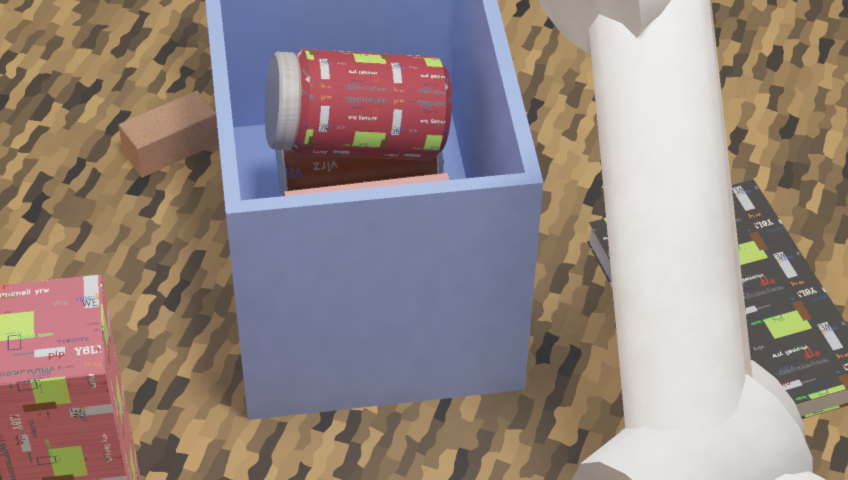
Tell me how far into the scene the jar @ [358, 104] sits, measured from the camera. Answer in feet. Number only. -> 4.1
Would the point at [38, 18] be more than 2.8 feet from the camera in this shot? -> yes
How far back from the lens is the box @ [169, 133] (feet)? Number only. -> 4.6
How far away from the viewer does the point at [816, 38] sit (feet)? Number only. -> 5.1
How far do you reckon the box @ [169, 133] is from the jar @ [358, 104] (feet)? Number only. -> 0.8
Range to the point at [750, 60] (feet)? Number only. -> 5.0
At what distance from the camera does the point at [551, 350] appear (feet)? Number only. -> 4.3
